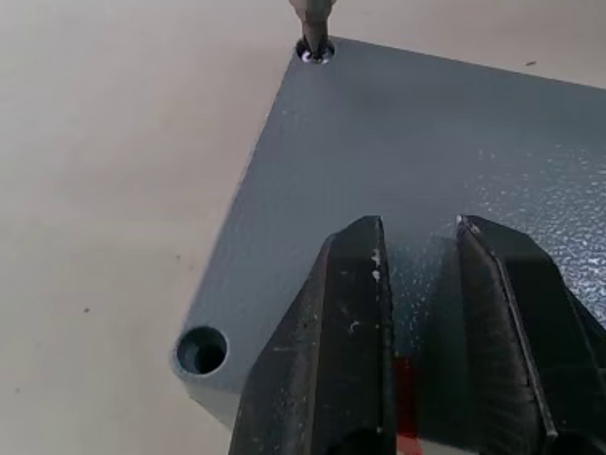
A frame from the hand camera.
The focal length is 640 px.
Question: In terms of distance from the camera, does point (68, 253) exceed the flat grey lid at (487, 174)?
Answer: Yes

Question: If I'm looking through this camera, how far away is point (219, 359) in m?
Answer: 0.097 meters

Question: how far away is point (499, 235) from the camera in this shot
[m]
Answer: 0.091 meters

